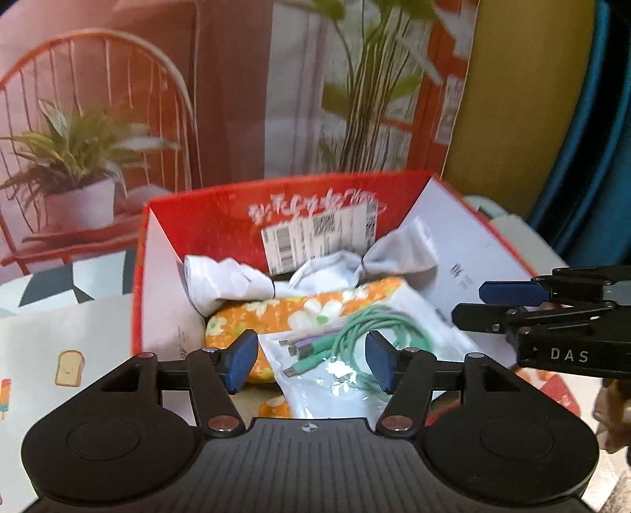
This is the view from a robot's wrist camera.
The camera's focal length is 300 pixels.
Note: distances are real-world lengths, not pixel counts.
Prompt: For the log: distance between the point at column 223, row 99 and the point at column 354, row 211? Tell me briefly.
Response: approx 10.7 in

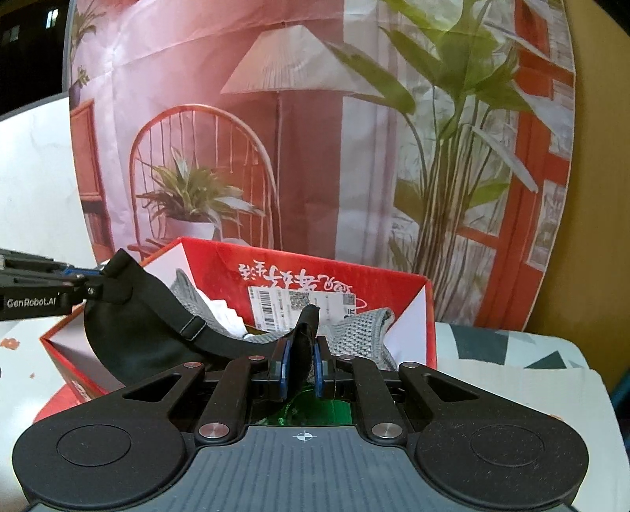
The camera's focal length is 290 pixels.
Prompt: For the log: distance between the point at column 442, row 45 and the point at column 128, row 120? Tell me briefly.
Response: approx 27.0 in

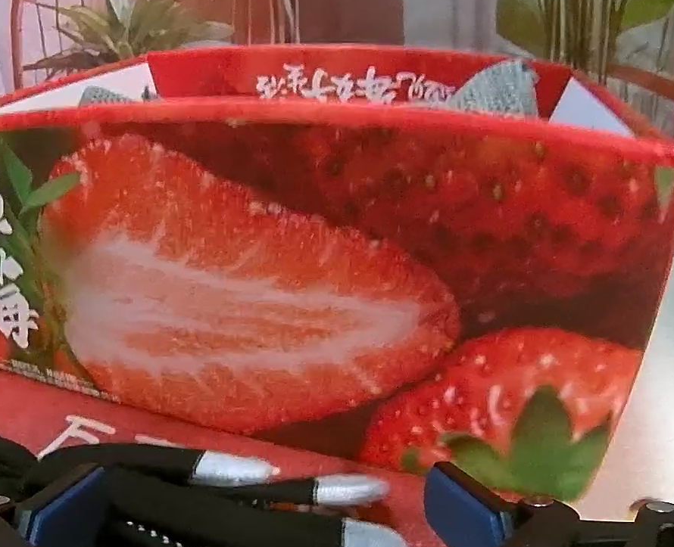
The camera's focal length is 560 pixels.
Prompt: For the log: distance between the point at column 211, row 340 and the point at column 123, row 305? Tell me briefly.
Response: approx 1.5 in

